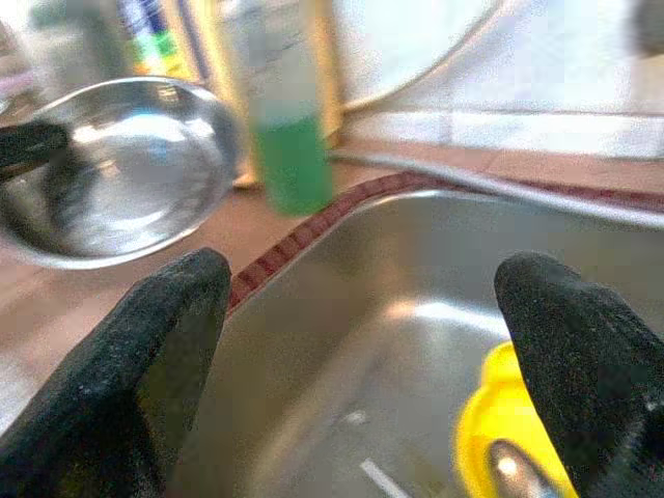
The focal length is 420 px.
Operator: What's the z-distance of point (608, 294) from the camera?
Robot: The camera is 0.073 m from point (608, 294).
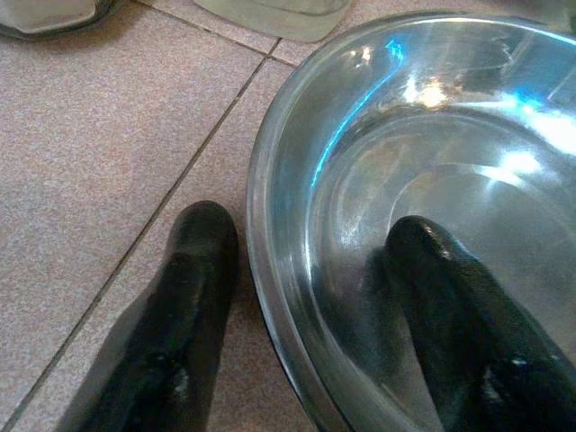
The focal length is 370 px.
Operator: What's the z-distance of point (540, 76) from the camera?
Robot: The camera is 0.142 m from point (540, 76).
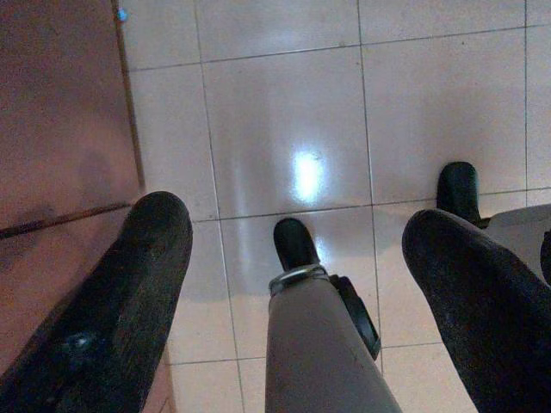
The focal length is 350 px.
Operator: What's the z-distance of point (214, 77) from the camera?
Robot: The camera is 0.632 m from point (214, 77).
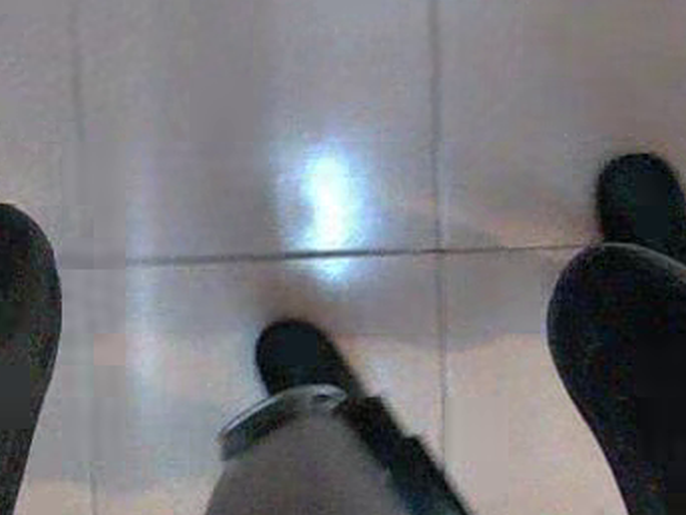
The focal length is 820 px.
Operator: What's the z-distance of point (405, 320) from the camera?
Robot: The camera is 0.676 m from point (405, 320).
